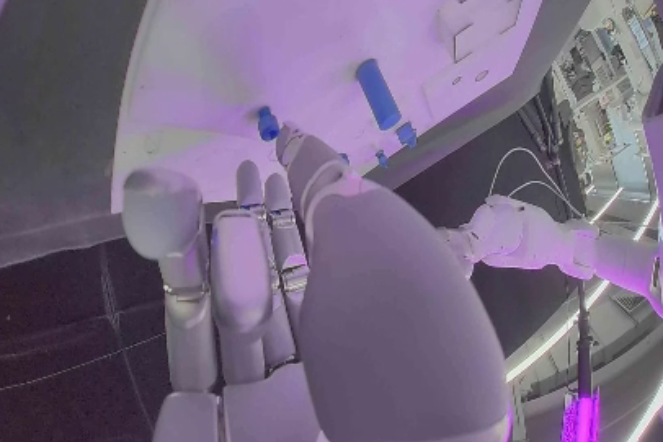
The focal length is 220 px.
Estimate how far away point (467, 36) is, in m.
0.126
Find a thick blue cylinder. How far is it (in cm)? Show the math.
Location: (384, 106)
Endpoints: (364, 63), (391, 124)
Span in the image = √((391 − 364)² + (124 − 63)²) = 67 px
Real span ≈ 4.0 cm
Depth = focal length × real span ÷ span in the image = 220 × 4.0 ÷ 67 = 13.1 cm
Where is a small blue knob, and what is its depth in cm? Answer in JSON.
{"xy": [266, 123], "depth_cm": 13.1}
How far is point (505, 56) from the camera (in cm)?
20.4
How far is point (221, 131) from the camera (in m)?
0.146
